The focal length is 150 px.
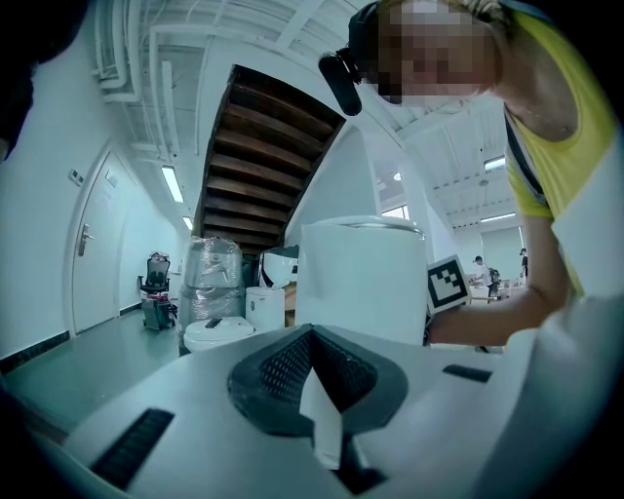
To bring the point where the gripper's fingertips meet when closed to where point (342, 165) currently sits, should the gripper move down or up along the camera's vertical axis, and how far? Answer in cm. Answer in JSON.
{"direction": "up", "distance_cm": 105.4}

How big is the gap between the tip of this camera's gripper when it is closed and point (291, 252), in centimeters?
140.6

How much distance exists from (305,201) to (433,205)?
120.50 inches

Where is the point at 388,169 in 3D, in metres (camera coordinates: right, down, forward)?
(1.200, -1.276, 1.999)

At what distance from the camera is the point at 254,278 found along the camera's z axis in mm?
1675

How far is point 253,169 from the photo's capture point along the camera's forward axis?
5.155 feet

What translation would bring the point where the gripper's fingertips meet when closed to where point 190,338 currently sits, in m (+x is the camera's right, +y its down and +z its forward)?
(-0.738, 0.481, 0.537)

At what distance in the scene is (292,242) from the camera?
2448 mm

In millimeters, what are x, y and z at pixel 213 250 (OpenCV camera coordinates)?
(-866, 12, 1137)

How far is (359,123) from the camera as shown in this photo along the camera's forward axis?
1.288m

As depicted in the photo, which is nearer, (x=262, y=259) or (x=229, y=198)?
(x=262, y=259)

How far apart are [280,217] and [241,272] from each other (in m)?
1.166

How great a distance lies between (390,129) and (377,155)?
1.385ft

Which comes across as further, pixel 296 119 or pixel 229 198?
pixel 229 198

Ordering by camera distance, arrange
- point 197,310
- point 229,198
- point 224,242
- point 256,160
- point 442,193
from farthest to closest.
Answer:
1. point 442,193
2. point 229,198
3. point 256,160
4. point 224,242
5. point 197,310

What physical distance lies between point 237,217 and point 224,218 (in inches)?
7.44

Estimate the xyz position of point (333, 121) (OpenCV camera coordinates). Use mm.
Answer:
(255, -1535, 1413)

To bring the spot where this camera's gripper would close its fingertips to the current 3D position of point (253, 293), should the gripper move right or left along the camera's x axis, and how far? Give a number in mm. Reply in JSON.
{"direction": "left", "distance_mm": 452}

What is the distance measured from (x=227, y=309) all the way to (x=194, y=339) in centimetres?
47.6

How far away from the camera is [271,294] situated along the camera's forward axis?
3.237ft

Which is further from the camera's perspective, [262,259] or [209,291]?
[262,259]

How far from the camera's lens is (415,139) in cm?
141.6

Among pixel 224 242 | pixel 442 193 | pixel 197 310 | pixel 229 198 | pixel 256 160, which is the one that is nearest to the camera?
pixel 197 310

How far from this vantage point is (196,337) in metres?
0.660

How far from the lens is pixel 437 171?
2.071m

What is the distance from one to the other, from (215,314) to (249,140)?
1.785 meters

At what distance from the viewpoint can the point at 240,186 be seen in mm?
1689
